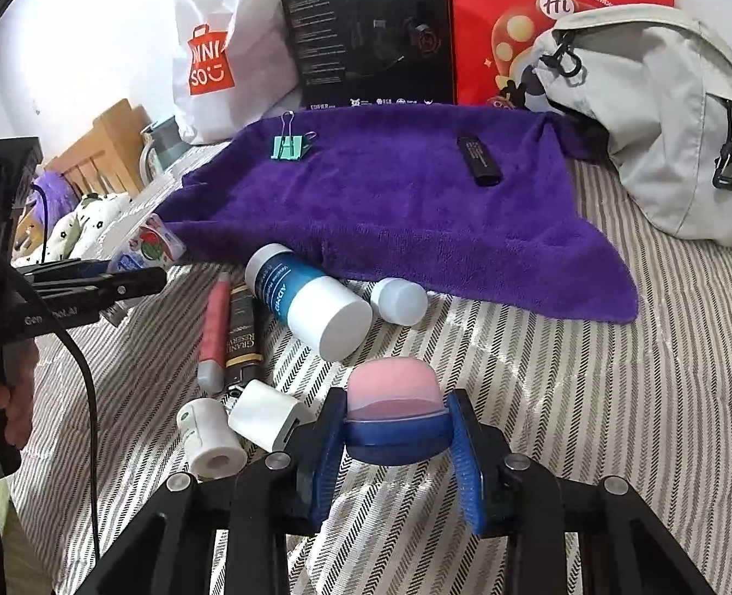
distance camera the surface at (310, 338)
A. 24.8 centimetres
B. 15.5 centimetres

B

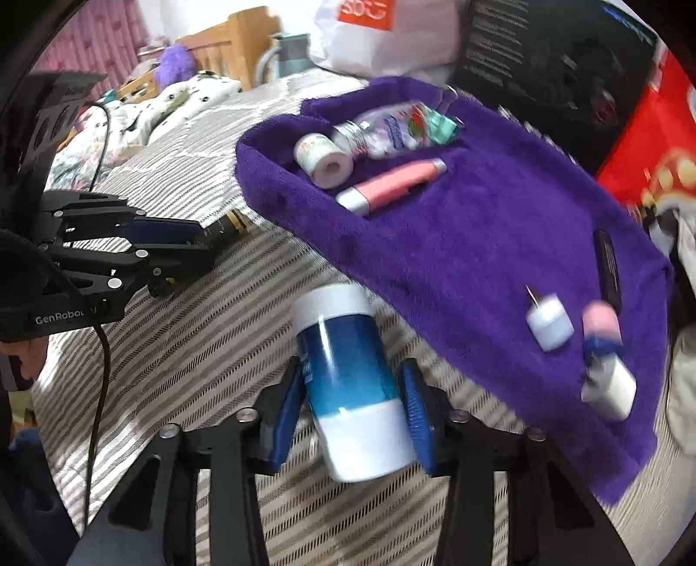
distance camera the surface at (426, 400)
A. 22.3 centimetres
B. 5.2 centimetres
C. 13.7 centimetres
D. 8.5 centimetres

D

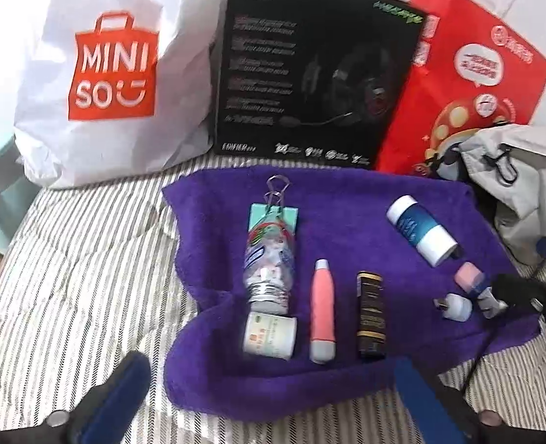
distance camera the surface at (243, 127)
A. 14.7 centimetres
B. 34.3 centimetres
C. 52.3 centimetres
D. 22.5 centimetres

B

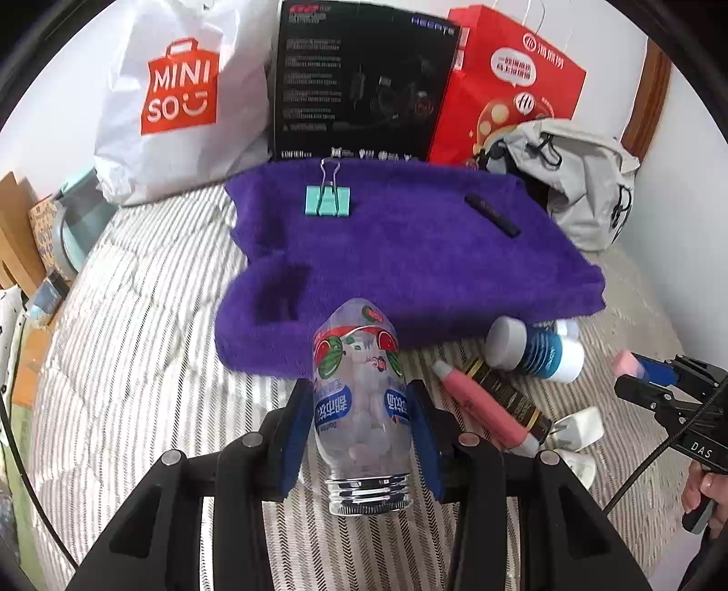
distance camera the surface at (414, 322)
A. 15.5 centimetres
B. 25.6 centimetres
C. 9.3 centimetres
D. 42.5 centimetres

A

